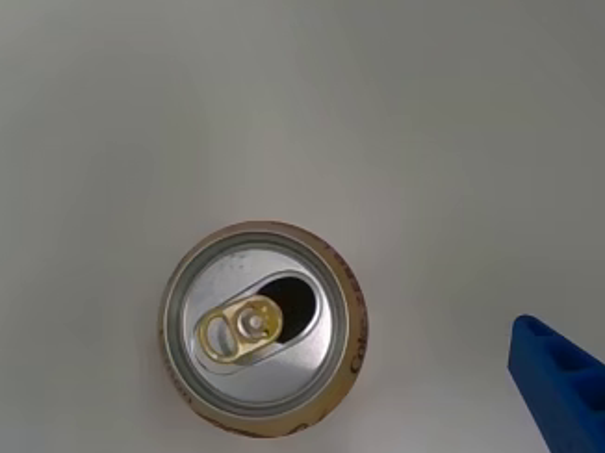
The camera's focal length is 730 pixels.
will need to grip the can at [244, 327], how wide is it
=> 63 millimetres wide.
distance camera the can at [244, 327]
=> Roughly 214 millimetres from the viewpoint.
